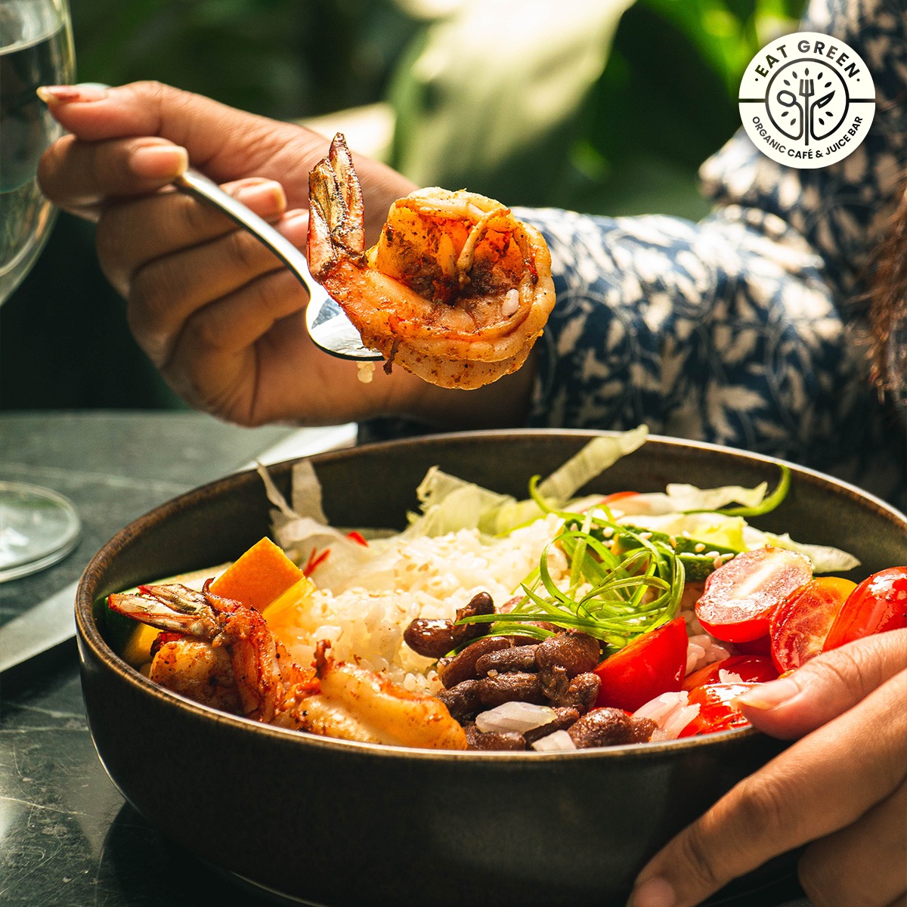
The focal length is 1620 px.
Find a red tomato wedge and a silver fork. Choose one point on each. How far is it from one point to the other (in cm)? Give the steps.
Red tomato wedge: pixel (750, 591), depth: about 39.0 cm
Silver fork: pixel (320, 302), depth: about 39.0 cm
Gap in the image plane: about 12.5 cm
Depth gap = 39.0 - 39.0 = 0.0 cm
Distance = sqrt(gap in the image plane^2 + depth gap^2) = sqrt(12.5^2 + 0.0^2) = 12.5 cm
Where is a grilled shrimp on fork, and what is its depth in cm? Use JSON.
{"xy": [431, 277], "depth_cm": 36.6}
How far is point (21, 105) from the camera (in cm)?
45.0
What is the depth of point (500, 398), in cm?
52.4
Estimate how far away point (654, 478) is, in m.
0.469
